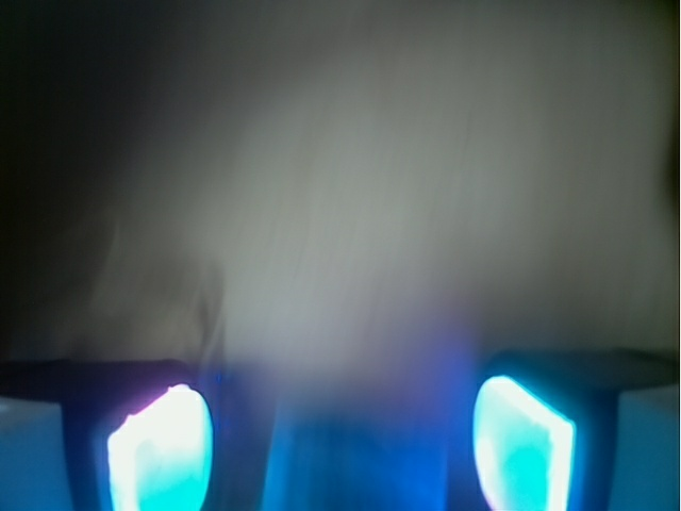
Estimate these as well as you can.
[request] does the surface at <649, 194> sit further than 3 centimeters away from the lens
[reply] yes
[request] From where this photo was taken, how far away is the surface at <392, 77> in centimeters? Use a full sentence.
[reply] In camera coordinates, the surface at <392, 77> has a depth of 8 centimeters.
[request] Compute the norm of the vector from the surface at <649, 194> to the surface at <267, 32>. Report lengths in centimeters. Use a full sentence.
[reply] The distance of the surface at <649, 194> from the surface at <267, 32> is about 9 centimeters.
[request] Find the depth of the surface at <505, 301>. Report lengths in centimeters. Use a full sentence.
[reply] From where the picture was taken, the surface at <505, 301> is about 7 centimeters away.
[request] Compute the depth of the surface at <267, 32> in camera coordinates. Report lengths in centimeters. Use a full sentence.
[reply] Looking through the camera, the surface at <267, 32> is about 8 centimeters away.
